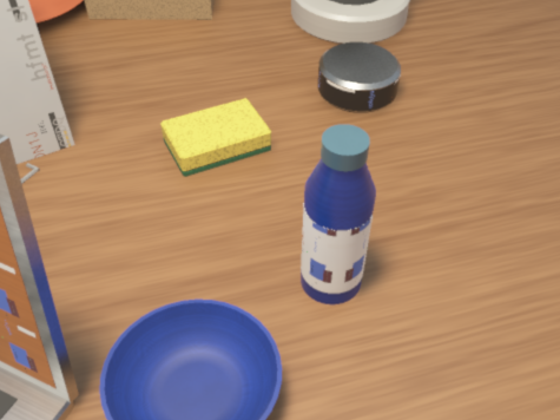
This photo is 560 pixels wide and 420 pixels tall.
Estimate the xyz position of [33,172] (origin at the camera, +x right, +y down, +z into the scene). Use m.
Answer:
(-0.222, -0.033, 0.564)

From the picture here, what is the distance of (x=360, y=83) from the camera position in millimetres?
609

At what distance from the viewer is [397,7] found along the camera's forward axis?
714 millimetres

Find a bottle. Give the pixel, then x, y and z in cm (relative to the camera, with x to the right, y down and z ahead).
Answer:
(337, 216), at (3.8, 0.4, 39.5)

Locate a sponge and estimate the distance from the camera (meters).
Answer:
(216, 137), 0.566 meters

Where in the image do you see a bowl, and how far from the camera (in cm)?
[190, 380], 41.8 cm

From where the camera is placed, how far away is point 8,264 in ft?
1.081

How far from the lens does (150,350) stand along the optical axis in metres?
0.424

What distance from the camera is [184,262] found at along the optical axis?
0.495 metres

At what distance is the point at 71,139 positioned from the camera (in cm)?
58.8

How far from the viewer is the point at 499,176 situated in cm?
56.8

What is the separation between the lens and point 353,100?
2.029 ft
